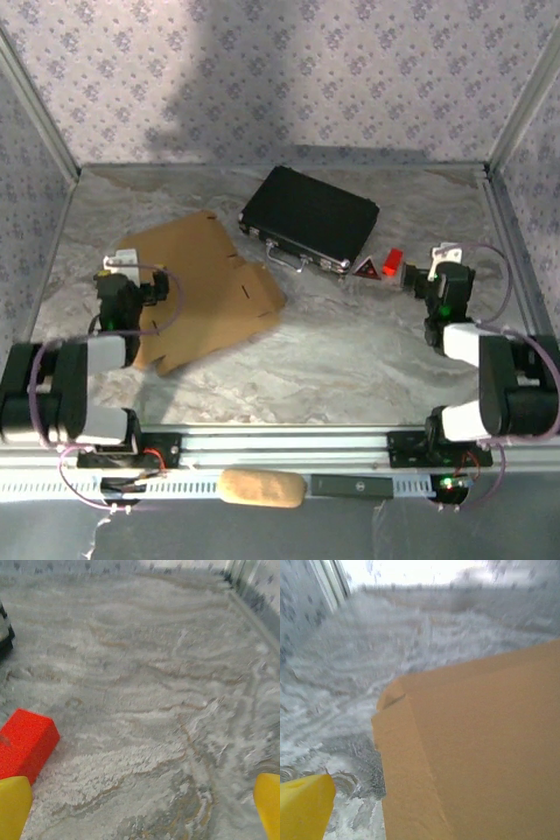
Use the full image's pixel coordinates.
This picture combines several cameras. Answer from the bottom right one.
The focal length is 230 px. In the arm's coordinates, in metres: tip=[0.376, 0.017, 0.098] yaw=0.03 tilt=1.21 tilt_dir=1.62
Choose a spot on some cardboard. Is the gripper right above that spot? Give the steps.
Cardboard: pixel (506, 746)
Where the gripper would land: (453, 837)
Error right in the picture ≈ 0.042 m
Error up in the picture ≈ 0.056 m
Picture right, in the arm's axes = (cos(yaw), sin(yaw)) = (cos(0.03), sin(0.03)) = (1.000, 0.030)
Picture up, in the arm's axes = (-sin(yaw), cos(yaw)) = (-0.030, 1.000)
Move = error right × picture right + error up × picture up = 0.042 × (1.000, 0.030) + 0.056 × (-0.030, 1.000) = (0.040, 0.057) m
New position = tip + move = (0.376, 0.017) + (0.040, 0.057) = (0.416, 0.074) m
Length of the move = √(0.040² + 0.057²) = 0.070 m
Lined up (within 0.02 m)? 0.070 ≥ 0.02, so no
